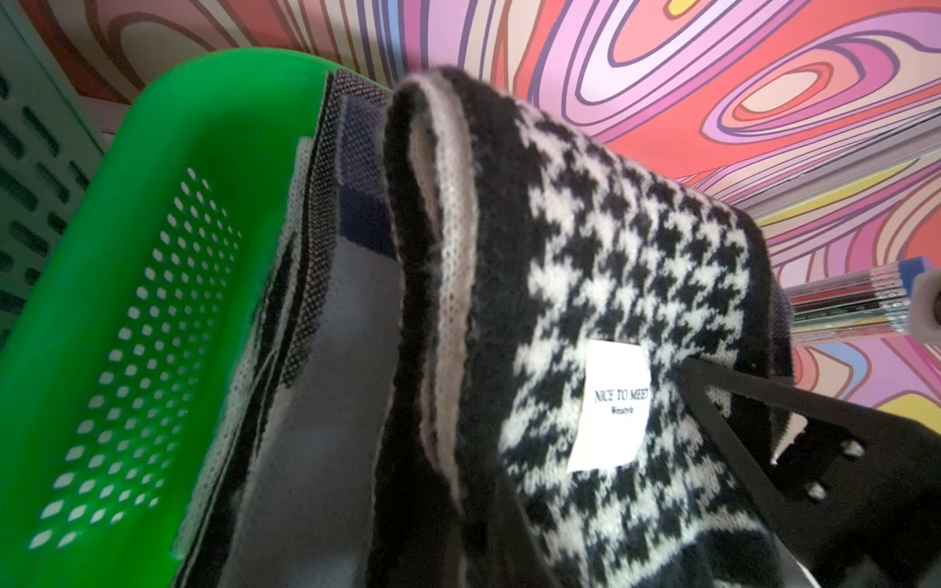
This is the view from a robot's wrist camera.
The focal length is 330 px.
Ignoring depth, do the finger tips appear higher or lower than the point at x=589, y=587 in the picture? Higher.
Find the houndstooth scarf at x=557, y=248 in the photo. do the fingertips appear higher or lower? Lower.
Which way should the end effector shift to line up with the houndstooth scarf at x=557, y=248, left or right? right
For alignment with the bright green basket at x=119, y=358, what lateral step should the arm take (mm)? left by 125
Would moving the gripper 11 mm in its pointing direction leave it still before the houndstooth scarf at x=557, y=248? Yes.
